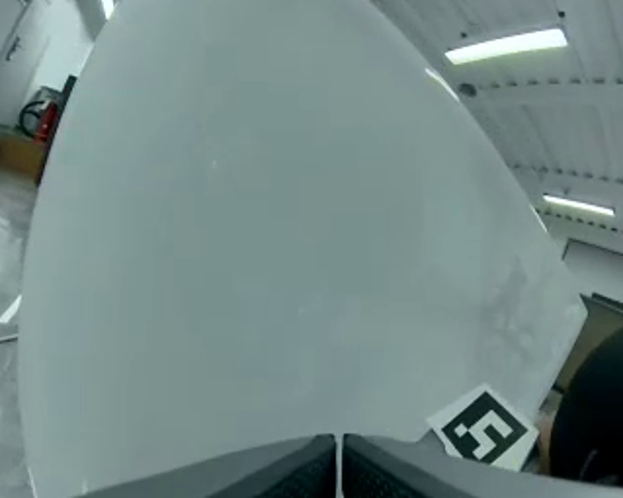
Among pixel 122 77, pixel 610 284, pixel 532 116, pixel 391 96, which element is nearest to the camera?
pixel 122 77

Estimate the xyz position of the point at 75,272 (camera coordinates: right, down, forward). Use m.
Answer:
(-0.141, 0.010, 0.152)

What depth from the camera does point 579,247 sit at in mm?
4567

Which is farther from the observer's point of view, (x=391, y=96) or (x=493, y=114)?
(x=493, y=114)

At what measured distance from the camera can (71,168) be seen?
0.144 meters

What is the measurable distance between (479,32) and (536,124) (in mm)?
1541

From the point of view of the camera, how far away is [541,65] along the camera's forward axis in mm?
2250

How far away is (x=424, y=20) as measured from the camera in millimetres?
2596

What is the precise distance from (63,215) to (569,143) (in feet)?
15.510

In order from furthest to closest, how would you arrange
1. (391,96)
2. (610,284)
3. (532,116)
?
(610,284)
(532,116)
(391,96)

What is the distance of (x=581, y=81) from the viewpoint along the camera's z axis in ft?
6.814

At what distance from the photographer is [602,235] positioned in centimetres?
414.0

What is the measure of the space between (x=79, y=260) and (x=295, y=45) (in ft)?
0.601

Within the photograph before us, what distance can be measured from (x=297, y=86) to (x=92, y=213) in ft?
0.467

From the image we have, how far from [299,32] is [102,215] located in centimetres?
16.2

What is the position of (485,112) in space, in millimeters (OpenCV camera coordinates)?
(2326, -1945, 3537)

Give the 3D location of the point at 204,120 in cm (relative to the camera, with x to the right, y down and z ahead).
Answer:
(-6.4, -7.8, 16.9)

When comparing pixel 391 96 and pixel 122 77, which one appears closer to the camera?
pixel 122 77

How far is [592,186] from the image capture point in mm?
3328

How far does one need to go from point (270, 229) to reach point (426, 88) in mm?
171

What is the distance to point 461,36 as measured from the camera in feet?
8.319

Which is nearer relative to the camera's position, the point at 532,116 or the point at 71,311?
the point at 71,311

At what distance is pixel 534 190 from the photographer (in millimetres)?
4542
